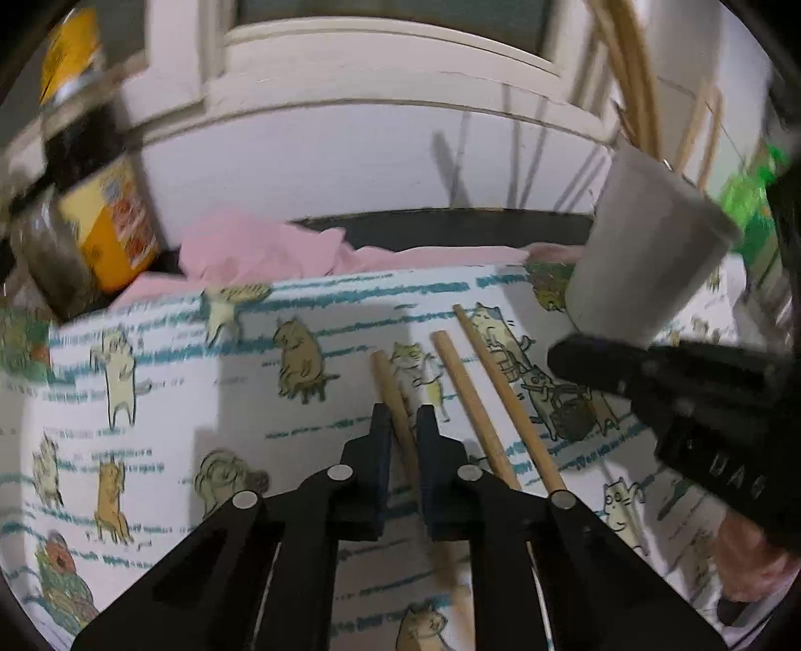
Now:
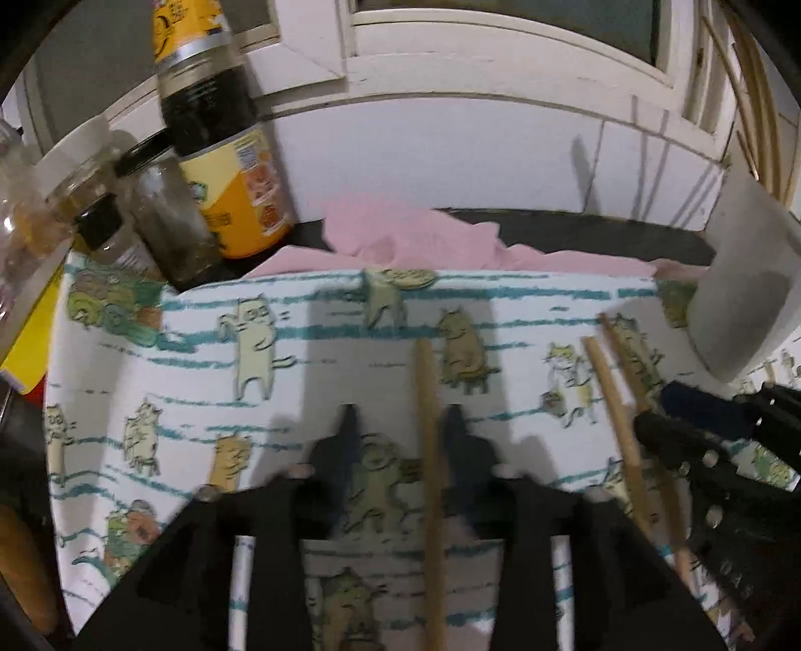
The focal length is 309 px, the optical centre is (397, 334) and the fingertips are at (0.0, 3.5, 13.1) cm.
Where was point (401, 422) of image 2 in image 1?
[244, 436]
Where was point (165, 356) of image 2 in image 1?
[54, 392]
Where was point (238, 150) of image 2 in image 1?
[103, 185]
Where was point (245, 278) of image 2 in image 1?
[109, 309]
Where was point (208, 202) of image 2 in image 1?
[81, 238]
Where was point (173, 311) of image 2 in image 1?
[56, 348]
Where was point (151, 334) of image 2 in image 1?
[42, 371]
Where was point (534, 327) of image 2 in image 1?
[377, 328]
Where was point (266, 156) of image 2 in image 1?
[130, 187]
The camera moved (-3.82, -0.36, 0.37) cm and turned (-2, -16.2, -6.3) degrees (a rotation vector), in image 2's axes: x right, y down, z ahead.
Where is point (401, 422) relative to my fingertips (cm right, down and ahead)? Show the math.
Same point in image 1: (244, 436)
Lens distortion: too large to triangulate
Depth ~ 13.1 cm
Right of the camera = (x - centre x) * depth / focal length = (401 - 397) * 13.1 / 309 = 0.2 cm
Down from the camera = (y - centre y) * depth / focal length = (422 - 334) * 13.1 / 309 = 3.7 cm
From the fingertips = (right, down, depth) - fingertips = (0.2, 3.7, 13.1) - (0.0, 3.5, 13.1) = (0.2, 0.2, 0.0) cm
Would the fingertips close on that exact spot? yes
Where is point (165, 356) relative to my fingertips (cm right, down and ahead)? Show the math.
Same point in image 1: (54, 392)
Lens distortion: too large to triangulate
Depth ~ 14.1 cm
Right of the camera ~ -13.4 cm
Down from the camera ~ 1.3 cm
From the fingertips = (right, down, depth) - fingertips = (-13.4, 1.3, 14.1) - (0.0, 3.5, 13.1) = (-13.4, -2.2, 1.0) cm
Would the fingertips close on that exact spot? no
